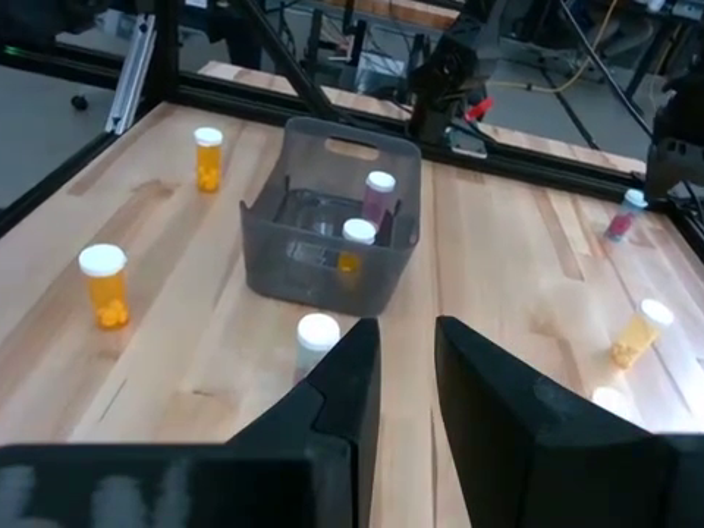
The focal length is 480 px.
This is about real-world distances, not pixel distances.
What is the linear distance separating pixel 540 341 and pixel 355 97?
0.526 meters

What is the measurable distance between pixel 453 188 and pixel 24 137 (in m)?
2.142

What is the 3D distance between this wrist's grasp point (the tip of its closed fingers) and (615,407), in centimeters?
25.0

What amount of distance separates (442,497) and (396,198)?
0.267 metres

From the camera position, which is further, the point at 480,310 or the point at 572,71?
the point at 572,71

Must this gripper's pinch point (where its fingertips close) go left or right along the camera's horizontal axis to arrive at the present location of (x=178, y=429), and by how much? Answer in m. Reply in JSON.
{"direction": "left", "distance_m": 0.123}

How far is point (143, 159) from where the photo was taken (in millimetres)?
530

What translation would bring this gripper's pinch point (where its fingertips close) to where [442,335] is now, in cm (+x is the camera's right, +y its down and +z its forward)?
(0.4, -0.3, -0.8)

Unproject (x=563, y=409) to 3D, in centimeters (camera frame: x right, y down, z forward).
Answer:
(2.9, 2.0, 6.4)

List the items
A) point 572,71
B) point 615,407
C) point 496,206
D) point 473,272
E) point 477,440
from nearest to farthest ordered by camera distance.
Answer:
point 477,440
point 615,407
point 473,272
point 496,206
point 572,71

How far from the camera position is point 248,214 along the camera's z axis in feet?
1.166

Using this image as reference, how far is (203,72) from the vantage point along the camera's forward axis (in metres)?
0.737

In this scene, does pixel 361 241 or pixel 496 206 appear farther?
pixel 496 206

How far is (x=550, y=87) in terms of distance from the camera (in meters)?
4.101

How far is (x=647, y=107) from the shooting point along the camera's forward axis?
408.0cm

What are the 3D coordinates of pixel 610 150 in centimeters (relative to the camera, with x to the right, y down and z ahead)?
(180.9, -79.4, 323.1)

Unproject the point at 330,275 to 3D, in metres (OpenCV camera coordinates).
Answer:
(-0.016, 0.008, 0.373)

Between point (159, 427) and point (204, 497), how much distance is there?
0.297 m

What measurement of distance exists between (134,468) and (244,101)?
0.679m

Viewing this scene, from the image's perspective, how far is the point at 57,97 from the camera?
93.78 inches

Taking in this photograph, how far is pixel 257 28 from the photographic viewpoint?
1.930 ft

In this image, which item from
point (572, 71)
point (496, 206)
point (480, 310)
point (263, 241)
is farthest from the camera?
point (572, 71)

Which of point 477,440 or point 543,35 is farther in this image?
point 543,35

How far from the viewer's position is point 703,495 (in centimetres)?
3.5

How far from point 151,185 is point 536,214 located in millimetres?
450

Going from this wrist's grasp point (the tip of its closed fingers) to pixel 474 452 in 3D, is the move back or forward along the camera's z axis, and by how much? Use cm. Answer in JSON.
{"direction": "back", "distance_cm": 2.8}

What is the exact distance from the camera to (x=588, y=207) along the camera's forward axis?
637 mm
